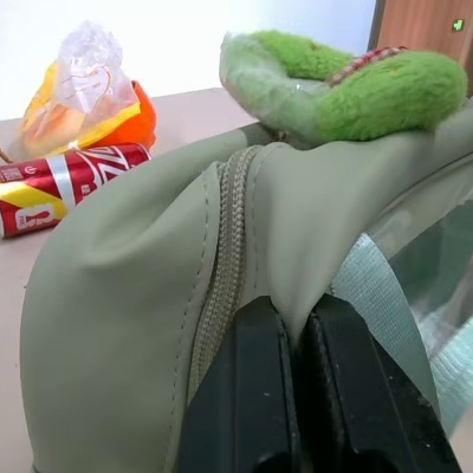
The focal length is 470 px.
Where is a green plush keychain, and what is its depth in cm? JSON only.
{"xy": [313, 94], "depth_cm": 12.4}
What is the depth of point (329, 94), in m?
0.121
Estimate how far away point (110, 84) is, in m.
0.382
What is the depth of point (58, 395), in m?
0.115
